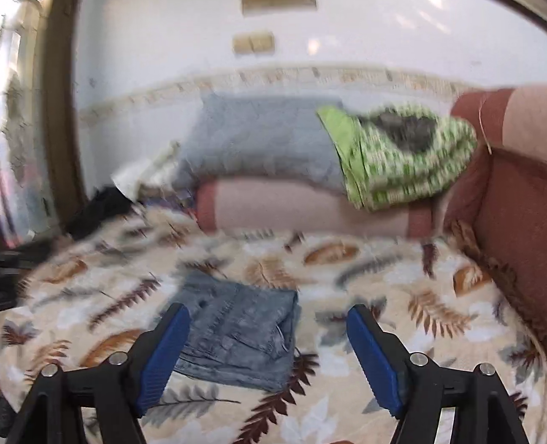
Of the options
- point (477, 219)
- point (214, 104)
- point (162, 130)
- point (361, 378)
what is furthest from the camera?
point (162, 130)

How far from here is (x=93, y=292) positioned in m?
0.490

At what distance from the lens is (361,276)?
0.567 metres

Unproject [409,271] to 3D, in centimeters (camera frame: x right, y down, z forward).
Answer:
(33.5, 11.7, 56.8)

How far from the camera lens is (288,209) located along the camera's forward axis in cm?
81.0

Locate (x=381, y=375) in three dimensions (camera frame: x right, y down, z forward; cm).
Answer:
(3.6, 5.0, 7.0)

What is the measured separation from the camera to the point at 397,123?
2.369ft

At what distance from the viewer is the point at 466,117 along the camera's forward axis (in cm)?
67.7

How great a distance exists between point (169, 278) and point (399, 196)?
0.651 metres

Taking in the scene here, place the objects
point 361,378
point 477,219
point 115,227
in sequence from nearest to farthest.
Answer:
point 361,378 → point 477,219 → point 115,227

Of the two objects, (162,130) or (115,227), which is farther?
(162,130)

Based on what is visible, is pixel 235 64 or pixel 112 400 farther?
pixel 235 64

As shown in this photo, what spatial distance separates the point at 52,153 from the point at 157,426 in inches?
55.45

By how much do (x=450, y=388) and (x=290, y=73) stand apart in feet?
3.602

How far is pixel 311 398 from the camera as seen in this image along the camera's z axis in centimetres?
28.6

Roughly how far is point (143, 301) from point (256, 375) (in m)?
0.319

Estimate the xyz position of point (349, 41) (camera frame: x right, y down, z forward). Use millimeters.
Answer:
(313, -740, 837)

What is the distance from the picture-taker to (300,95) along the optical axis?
37.56 inches

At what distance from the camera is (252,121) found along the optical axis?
0.855 m

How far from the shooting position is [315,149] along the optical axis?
0.753m

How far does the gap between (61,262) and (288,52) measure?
44.54 inches

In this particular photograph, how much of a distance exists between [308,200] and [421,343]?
1.762 feet

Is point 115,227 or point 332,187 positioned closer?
point 332,187
